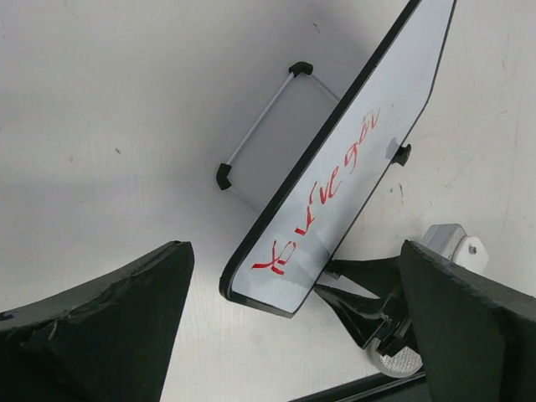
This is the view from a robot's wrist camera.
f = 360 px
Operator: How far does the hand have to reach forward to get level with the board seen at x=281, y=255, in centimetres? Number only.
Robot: 4.5
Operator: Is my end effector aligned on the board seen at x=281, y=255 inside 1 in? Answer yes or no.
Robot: No
